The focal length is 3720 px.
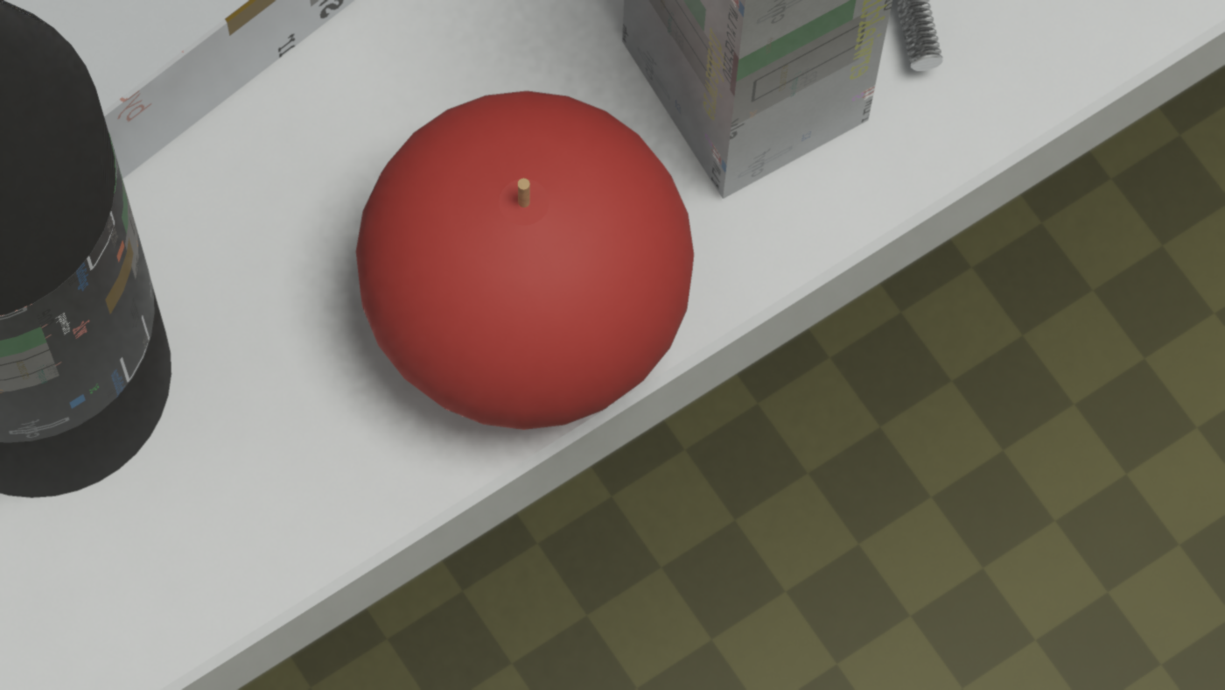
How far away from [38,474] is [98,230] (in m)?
0.11

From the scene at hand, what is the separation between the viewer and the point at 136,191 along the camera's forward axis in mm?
863

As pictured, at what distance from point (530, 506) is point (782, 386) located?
113 millimetres

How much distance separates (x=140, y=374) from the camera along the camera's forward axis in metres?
0.81

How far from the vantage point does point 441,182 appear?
79.5cm

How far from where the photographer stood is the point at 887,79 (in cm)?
87.6

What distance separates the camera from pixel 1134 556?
57.99 inches

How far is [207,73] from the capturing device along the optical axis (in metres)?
0.85

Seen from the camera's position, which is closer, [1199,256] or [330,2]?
[330,2]

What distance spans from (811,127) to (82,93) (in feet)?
0.67

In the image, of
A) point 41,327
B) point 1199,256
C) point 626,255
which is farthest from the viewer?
point 1199,256

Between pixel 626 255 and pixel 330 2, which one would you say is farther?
pixel 330 2

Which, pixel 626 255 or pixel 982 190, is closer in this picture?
pixel 626 255

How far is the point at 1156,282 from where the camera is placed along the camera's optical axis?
151.2 cm

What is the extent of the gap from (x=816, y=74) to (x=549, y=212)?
75 mm

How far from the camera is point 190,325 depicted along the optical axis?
0.85 m

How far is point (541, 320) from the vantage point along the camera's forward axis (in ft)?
2.59

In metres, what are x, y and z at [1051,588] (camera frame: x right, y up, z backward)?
(0.173, -0.096, -1.468)

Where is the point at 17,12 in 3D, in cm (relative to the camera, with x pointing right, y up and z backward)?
(-11.3, 6.3, -70.4)

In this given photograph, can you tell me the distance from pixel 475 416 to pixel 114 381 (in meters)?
0.08

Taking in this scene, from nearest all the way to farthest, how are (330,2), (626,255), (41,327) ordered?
1. (41,327)
2. (626,255)
3. (330,2)

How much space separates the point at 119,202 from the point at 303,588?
122 mm

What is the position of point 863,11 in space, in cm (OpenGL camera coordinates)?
(5.4, 7.2, -80.5)
